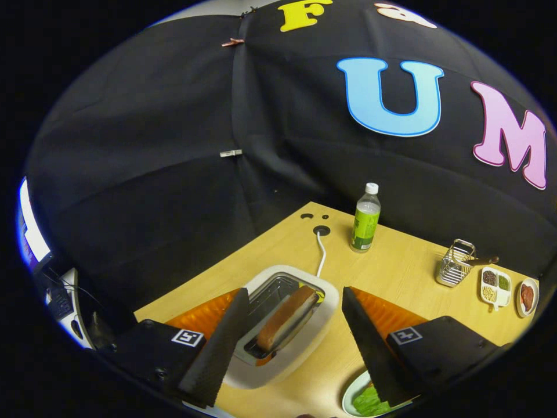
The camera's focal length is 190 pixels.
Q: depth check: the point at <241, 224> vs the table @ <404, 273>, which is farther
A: the point at <241, 224>
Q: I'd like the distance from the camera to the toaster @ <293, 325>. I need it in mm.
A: 149 mm
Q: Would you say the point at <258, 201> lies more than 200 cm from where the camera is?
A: no
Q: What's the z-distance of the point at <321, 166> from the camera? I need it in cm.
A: 69.6 cm
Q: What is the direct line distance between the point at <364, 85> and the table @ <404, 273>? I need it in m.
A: 0.648 m
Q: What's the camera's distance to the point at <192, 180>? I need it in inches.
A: 27.5 in
